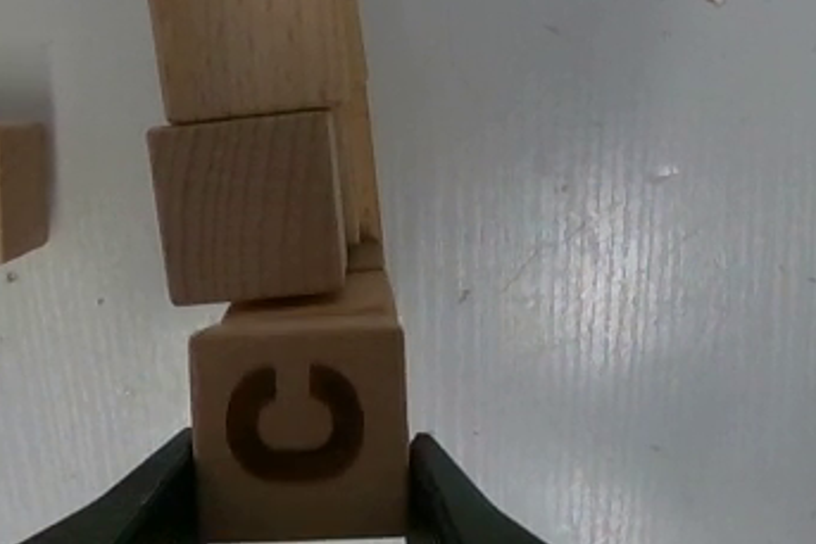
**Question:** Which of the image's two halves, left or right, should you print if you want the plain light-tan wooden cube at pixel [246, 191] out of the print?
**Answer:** Right

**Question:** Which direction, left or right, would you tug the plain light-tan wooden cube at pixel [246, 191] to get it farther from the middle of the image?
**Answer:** Left

